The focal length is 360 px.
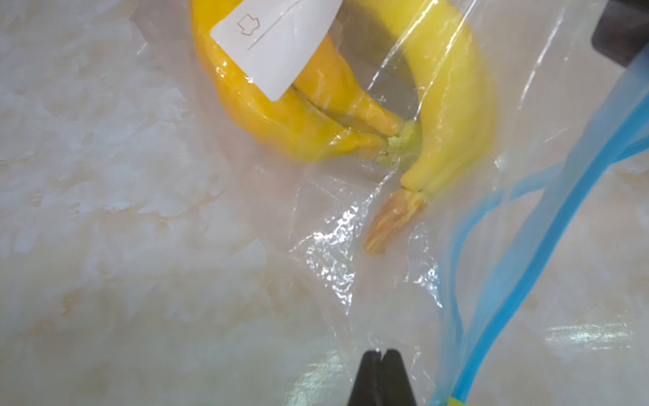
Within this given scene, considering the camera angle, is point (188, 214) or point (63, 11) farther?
point (63, 11)

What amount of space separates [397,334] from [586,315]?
0.352 feet

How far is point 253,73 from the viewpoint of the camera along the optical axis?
15.4 centimetres

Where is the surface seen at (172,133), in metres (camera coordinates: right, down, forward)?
(-0.108, -0.049, 0.282)

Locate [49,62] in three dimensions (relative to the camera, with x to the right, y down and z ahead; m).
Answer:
(-0.221, -0.110, 0.327)

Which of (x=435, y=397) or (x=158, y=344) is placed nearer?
(x=435, y=397)

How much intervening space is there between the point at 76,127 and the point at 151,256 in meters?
0.122

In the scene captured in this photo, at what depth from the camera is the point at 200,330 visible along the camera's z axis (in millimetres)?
228

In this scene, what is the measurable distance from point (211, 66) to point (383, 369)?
0.145 meters

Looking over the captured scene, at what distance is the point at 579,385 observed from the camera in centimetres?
18.3

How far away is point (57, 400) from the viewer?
22.9cm

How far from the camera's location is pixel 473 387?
19.2cm

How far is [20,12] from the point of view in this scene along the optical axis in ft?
1.170

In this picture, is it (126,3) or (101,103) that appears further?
(126,3)

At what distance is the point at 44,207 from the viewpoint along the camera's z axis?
10.85 inches

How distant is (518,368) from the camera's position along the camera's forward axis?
0.191 meters

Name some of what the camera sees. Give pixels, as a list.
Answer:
- blue zip strip [517, 271]
- banana [448, 65]

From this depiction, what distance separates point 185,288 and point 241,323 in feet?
0.135
